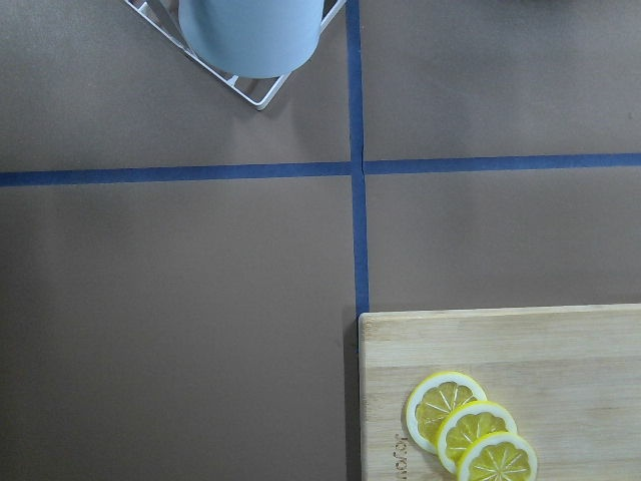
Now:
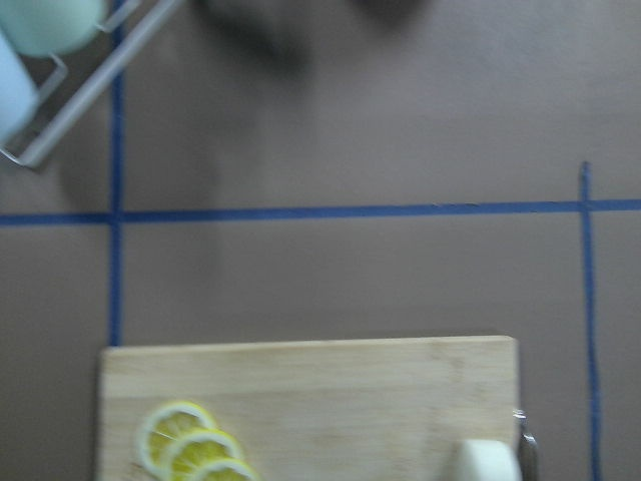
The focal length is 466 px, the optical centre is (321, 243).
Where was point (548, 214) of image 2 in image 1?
out of view
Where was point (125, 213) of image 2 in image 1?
[367, 163]
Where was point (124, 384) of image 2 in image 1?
[384, 352]
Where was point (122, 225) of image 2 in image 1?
[365, 176]
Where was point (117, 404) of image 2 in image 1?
[379, 373]
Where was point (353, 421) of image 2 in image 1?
[631, 390]
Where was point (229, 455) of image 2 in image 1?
[504, 428]
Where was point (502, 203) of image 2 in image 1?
out of view
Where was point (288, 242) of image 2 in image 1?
[548, 193]
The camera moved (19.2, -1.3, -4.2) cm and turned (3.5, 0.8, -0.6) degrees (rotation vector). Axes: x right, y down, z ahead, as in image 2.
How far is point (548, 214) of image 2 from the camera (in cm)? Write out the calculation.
Same point in image 1: out of view, so can't triangulate
Estimated depth ≈ 41.2 cm
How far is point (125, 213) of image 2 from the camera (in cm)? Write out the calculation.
Same point in image 1: (367, 163)
Lens distortion: small
Without the rotation = (367, 163) rotated by (-3.5, -0.8, 0.6) degrees = (361, 193)
Parallax in x = 361 - 125 = 236 px
Pixels from centre = 361 - 321 = 40 px
Depth = (focal length · move right - pixels from centre · move ahead) / parallax = (466 · 19.2 - 40 · (-4.2)) / 236 = (8947.2 - (-168)) / 236 = 9115.2 / 236 = 38.6 cm
